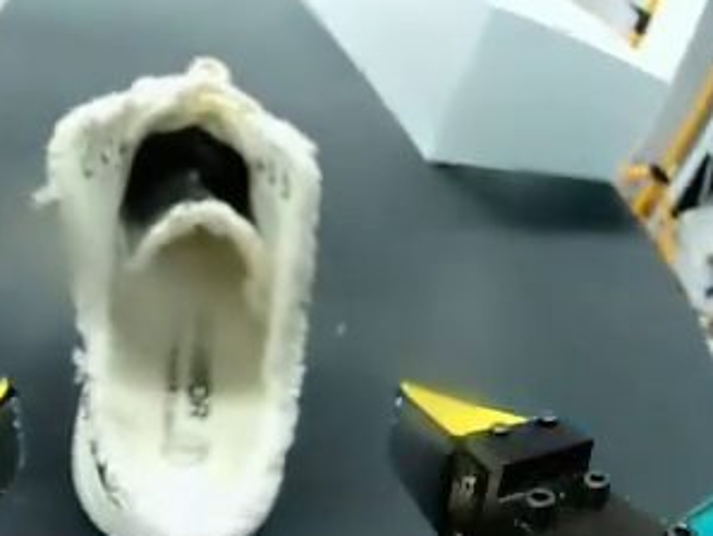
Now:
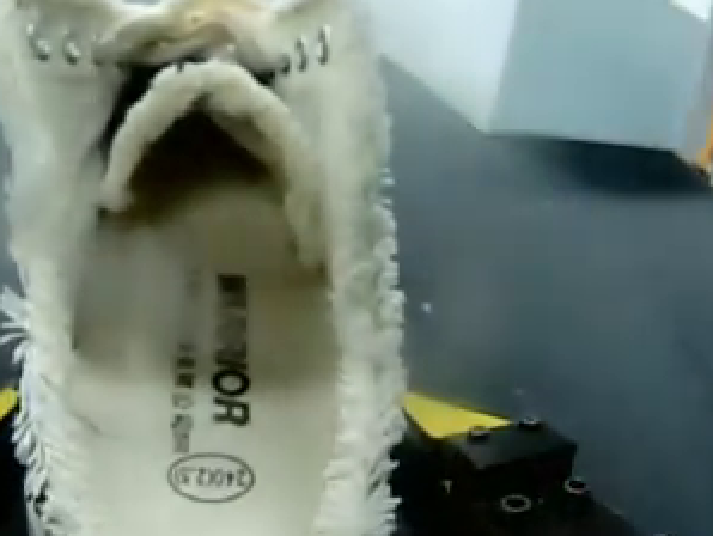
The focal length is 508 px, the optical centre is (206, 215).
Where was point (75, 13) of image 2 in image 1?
[111, 125]
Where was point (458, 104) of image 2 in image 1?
[409, 126]
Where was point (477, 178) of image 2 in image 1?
[411, 206]
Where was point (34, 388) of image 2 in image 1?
[101, 402]
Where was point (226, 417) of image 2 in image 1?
[195, 413]
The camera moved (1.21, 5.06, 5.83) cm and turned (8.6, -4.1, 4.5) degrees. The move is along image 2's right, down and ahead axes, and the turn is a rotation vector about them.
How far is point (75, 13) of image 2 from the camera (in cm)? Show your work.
Match in image 1: (111, 125)
Lens distortion: too large to triangulate
Depth by eye ≈ 12.8 cm
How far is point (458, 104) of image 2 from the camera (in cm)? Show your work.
Match in image 1: (409, 126)
Lens distortion: too large to triangulate
Depth by eye ≈ 33.9 cm
